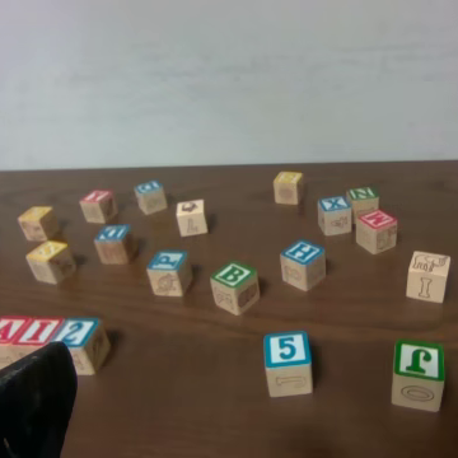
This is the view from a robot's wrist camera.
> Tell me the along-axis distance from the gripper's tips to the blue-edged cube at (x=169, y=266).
approx. 25.1 cm
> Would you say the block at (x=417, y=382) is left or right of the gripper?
right
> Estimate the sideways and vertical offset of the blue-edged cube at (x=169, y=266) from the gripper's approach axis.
left by 9.9 cm, then down by 11.6 cm
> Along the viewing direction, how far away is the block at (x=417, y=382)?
approx. 25.2 cm
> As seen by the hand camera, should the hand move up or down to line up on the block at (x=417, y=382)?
down
